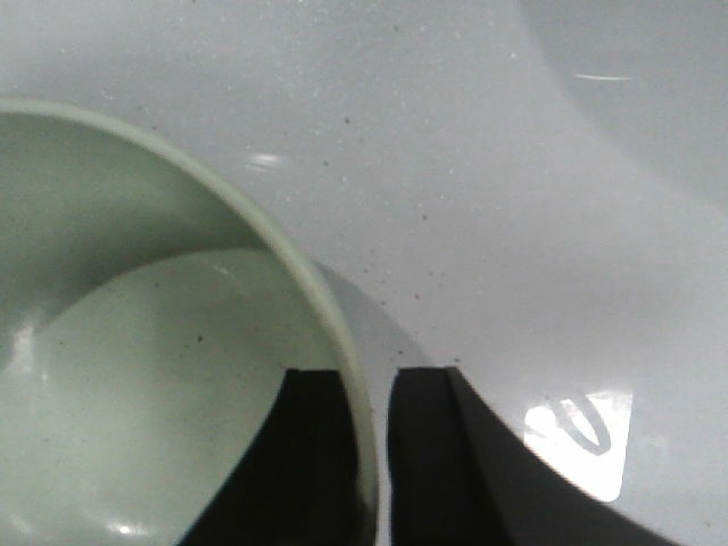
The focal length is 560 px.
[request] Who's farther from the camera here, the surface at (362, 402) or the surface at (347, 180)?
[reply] surface at (347, 180)
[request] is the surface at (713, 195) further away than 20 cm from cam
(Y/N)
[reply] N
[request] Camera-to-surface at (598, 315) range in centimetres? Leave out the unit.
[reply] 14.6
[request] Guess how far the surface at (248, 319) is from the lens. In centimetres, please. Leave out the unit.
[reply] 15.3
